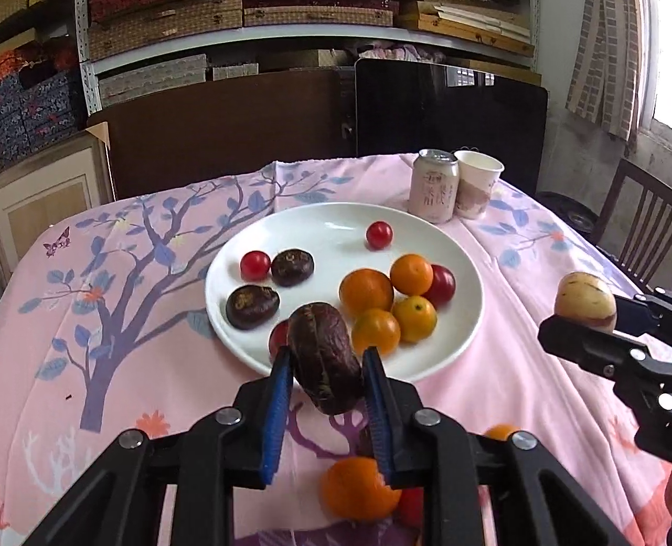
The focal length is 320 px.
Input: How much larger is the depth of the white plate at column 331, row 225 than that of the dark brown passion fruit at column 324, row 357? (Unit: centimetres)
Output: 27.7 cm
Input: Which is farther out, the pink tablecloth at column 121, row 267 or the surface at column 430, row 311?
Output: the pink tablecloth at column 121, row 267
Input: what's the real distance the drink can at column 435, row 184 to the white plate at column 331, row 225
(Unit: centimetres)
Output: 14.2 cm
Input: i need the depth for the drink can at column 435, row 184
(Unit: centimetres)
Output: 38.6 cm
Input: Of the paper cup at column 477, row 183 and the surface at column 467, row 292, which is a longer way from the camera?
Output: the paper cup at column 477, row 183
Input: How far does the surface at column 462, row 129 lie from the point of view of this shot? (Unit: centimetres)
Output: 109.8 cm
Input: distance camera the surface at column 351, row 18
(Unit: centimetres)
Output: 85.6 cm
